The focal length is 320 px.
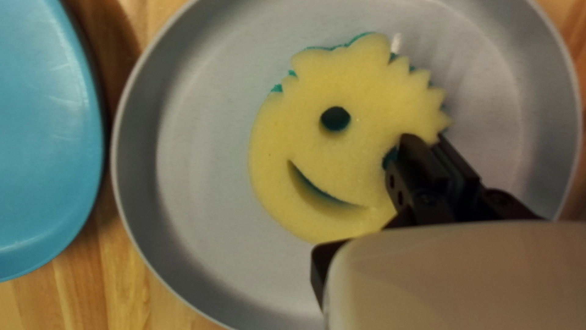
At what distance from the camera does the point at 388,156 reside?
152mm

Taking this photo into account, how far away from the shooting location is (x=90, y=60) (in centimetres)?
16.2

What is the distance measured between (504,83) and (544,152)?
4.6 cm

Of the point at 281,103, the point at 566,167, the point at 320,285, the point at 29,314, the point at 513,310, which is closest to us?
the point at 513,310

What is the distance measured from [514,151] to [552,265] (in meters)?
0.148

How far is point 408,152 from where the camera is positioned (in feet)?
0.461

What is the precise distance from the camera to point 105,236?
22.6 centimetres

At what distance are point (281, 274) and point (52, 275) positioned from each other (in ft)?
0.562

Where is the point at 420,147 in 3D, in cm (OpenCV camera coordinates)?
(5.5, -0.7, 13.6)

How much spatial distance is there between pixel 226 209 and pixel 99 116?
9.0 centimetres

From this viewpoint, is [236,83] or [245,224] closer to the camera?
[236,83]

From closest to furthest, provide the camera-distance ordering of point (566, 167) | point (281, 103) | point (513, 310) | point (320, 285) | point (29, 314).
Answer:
point (513, 310) → point (320, 285) → point (281, 103) → point (566, 167) → point (29, 314)

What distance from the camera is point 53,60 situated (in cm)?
17.3

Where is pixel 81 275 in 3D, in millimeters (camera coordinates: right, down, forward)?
(-155, 83, 241)

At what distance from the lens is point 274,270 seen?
0.757 feet

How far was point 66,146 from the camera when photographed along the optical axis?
0.193 m

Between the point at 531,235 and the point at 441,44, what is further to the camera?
the point at 441,44

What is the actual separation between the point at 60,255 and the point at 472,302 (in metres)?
0.267

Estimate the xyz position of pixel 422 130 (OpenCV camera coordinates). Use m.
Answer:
(0.060, -0.015, 0.146)

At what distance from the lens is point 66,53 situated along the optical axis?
0.560 ft

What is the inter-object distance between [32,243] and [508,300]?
10.49 inches

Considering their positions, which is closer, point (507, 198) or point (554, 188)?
point (507, 198)

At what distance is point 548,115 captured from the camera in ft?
0.562
